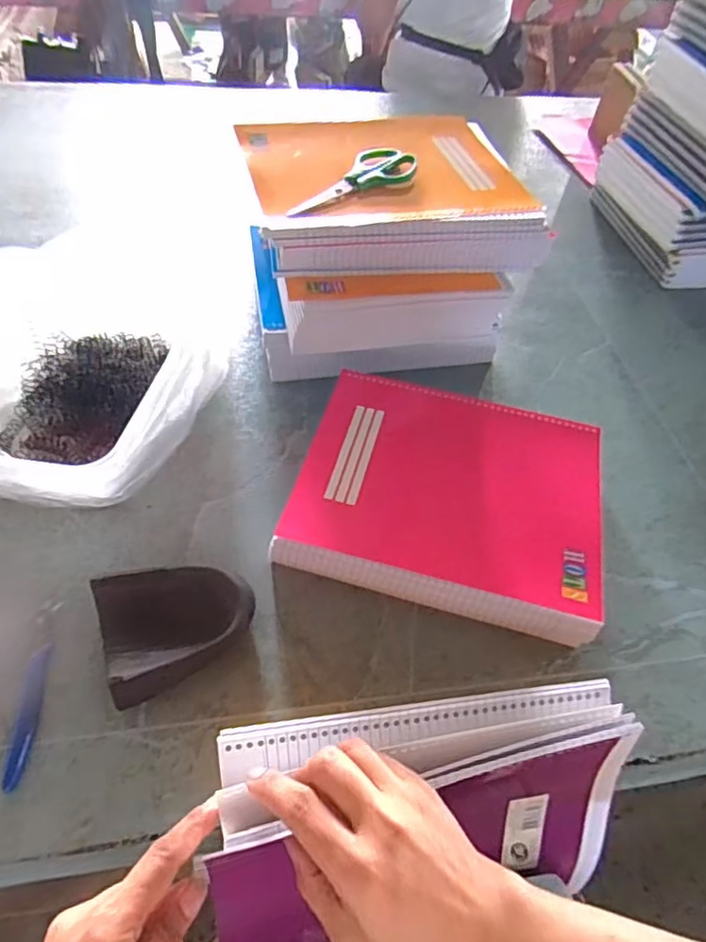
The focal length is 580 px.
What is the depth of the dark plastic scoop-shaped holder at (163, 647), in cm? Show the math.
Edges: (92, 595), (254, 596)
Real size ≈ 11.6 cm
Size in the image = √((254 − 92)² + (596 − 595)²) = 162 px
Distance from the camera = focal length × real size / size in the image = 580 × 11.6 / 162 = 41.5 cm
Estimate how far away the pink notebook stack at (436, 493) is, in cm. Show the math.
Edges: (280, 513), (604, 604)
Real size ≈ 28.5 cm
Size in the image = √((604 − 280)² + (604 − 513)²) = 337 px
Distance from the camera = focal length × real size / size in the image = 580 × 28.5 / 337 = 49.1 cm
